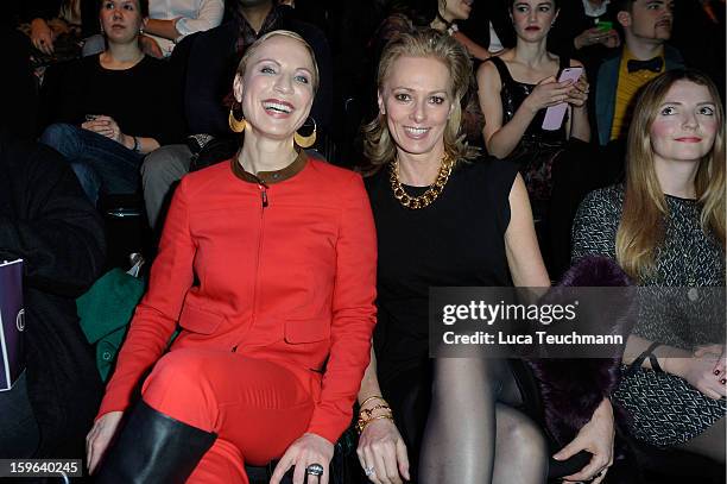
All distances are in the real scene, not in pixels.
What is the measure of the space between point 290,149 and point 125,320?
2.24 ft

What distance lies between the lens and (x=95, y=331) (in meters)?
2.27

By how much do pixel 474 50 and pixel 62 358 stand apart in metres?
2.66

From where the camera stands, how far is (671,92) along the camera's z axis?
2340 millimetres

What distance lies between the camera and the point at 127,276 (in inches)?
94.3

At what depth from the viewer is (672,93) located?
7.67ft

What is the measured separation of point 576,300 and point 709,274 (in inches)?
18.3

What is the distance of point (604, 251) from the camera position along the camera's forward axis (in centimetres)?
228

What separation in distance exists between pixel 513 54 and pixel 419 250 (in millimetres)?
1688

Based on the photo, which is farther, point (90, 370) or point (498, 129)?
point (498, 129)

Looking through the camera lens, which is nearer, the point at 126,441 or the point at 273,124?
the point at 126,441

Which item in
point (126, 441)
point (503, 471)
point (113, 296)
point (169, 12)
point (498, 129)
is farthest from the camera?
point (169, 12)

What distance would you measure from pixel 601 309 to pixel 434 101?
2.36ft

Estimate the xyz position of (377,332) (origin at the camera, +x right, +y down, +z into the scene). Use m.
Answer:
(0.04, 0.25, 2.29)

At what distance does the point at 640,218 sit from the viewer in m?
2.29

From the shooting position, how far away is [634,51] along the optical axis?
12.7ft

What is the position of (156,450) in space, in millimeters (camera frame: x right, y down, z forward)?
(-394, 395, 1562)

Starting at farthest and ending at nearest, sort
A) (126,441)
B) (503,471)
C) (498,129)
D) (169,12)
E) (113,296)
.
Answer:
(169,12)
(498,129)
(113,296)
(503,471)
(126,441)

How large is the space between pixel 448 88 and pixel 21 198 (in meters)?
1.18

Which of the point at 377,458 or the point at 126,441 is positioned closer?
the point at 126,441

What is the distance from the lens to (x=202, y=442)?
1619 mm

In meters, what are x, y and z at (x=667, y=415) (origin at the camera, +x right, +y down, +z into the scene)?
(0.79, 0.45, 2.13)

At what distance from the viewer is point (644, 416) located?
216cm
